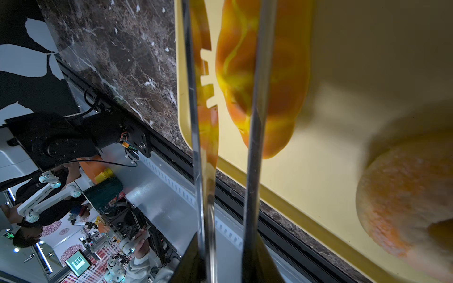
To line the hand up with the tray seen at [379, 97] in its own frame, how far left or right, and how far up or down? Right by 8.9cm, then up by 7.0cm
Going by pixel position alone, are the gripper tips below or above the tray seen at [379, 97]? Below
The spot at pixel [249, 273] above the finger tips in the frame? No
